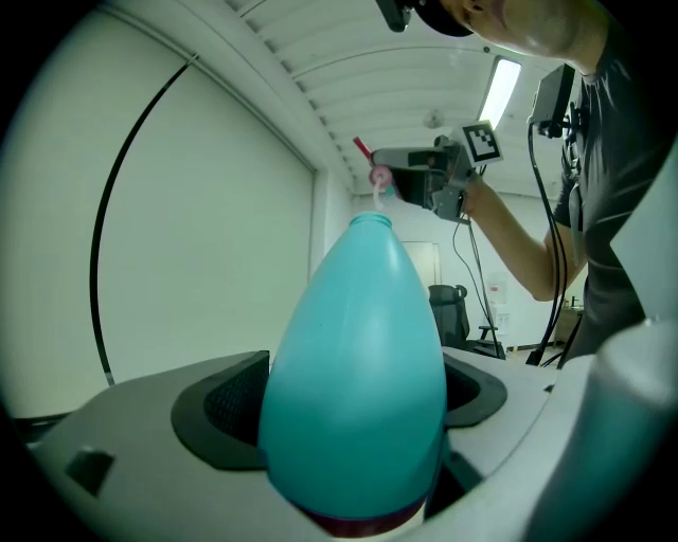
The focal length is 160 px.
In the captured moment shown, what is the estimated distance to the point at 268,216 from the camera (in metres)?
1.291

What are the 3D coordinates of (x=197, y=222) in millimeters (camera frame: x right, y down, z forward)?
(-857, -287, 728)

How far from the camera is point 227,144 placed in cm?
80.6

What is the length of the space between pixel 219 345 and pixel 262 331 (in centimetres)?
40.3

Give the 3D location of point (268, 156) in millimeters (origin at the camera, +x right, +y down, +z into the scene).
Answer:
(-680, -1051, 1192)

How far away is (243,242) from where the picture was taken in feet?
3.496

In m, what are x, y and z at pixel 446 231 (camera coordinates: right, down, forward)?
(1.647, -0.645, 2.267)

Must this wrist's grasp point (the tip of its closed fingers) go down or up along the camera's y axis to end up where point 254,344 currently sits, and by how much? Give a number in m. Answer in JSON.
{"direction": "down", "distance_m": 0.548}

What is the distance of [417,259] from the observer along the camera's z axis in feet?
7.211

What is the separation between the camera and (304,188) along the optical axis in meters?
1.790

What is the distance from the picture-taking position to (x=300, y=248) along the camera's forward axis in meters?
1.771

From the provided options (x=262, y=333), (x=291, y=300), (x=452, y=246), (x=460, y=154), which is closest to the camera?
(x=460, y=154)

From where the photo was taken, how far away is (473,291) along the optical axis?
2046mm

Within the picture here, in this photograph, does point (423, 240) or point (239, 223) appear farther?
point (423, 240)

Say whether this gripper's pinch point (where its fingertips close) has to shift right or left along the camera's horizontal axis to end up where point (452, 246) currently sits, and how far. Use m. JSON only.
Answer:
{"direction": "right", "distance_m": 1.704}

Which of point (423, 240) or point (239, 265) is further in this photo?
point (423, 240)

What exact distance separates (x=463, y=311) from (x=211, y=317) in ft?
7.000

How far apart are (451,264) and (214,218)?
2836 mm

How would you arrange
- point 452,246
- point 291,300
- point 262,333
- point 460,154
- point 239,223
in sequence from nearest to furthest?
point 460,154, point 239,223, point 262,333, point 291,300, point 452,246

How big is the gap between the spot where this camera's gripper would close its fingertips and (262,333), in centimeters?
141.0

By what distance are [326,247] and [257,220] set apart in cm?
95.6

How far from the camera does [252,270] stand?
115.8 cm

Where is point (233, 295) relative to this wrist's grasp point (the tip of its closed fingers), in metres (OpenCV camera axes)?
(-0.782, 0.119, 0.884)

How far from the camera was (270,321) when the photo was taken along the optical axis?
133.6 centimetres

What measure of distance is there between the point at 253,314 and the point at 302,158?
1789 millimetres

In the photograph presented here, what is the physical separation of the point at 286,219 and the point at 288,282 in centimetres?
63.7
